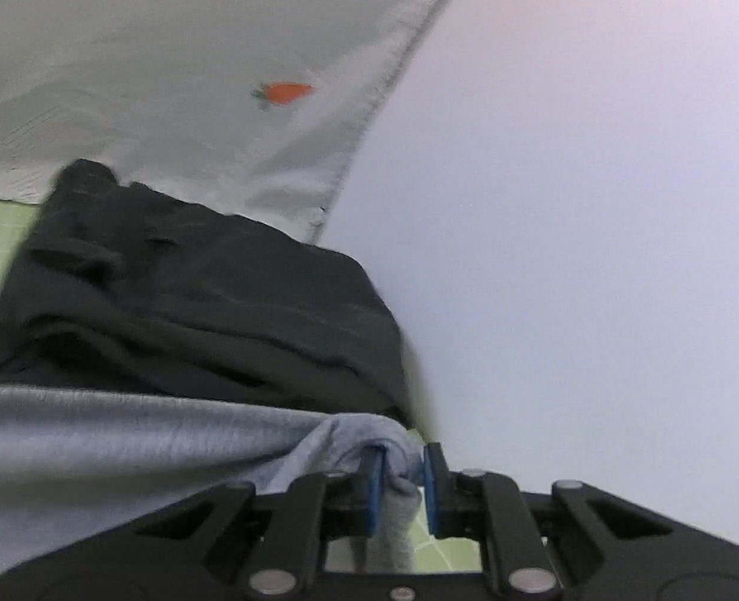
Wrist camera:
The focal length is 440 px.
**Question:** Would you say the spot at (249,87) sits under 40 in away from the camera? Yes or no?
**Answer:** yes

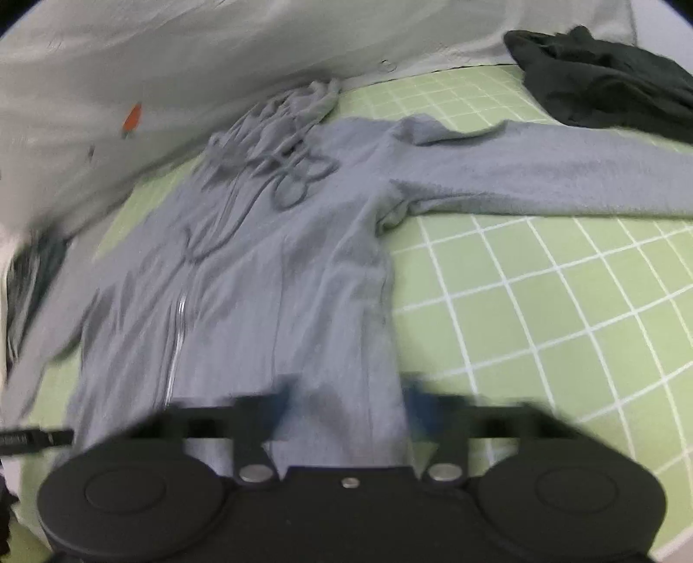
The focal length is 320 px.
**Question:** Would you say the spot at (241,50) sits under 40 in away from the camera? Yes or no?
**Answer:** yes

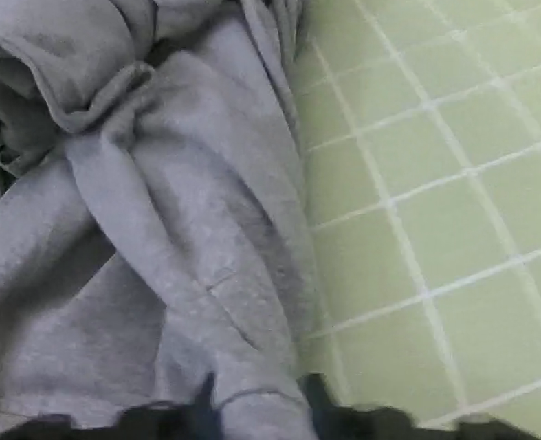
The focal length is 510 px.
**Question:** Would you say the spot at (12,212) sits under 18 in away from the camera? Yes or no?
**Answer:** yes

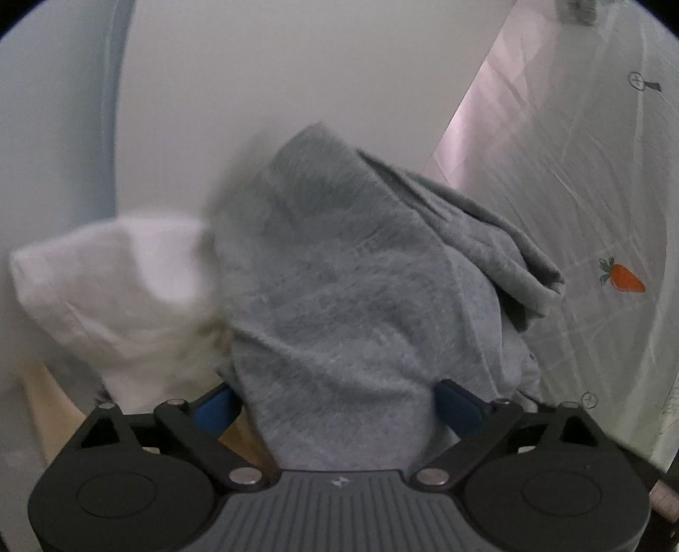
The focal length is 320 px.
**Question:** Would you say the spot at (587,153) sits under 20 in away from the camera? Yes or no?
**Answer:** yes

